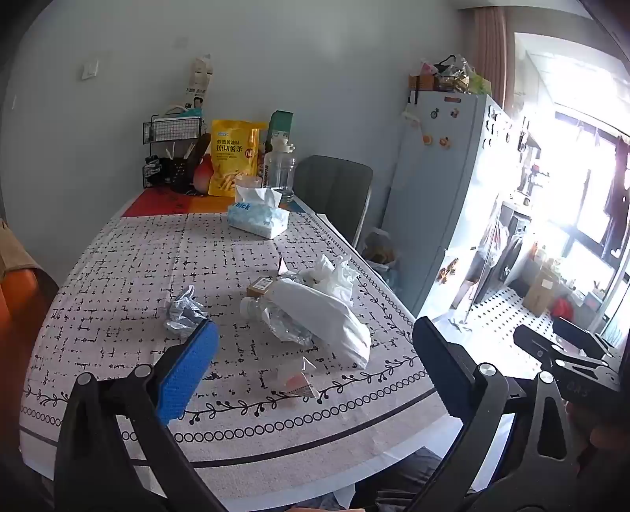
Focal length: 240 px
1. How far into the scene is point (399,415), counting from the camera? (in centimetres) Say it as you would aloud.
twenty-three centimetres
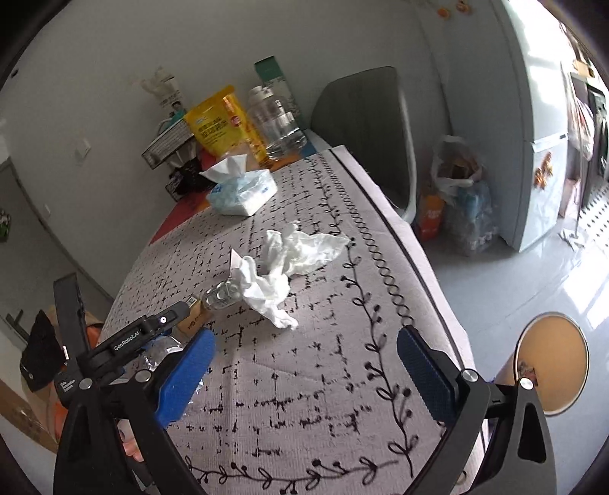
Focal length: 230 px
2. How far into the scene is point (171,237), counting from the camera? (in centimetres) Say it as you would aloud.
fifty-eight centimetres
